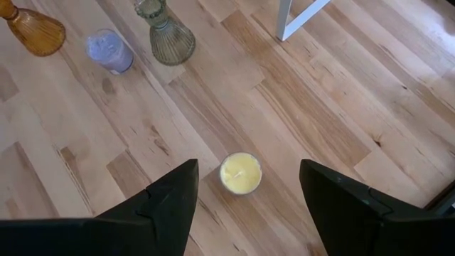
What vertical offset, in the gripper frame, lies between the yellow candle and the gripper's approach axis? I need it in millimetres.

91 mm down

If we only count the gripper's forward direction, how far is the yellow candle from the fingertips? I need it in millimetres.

145 mm

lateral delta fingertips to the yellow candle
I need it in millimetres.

1 mm to the left

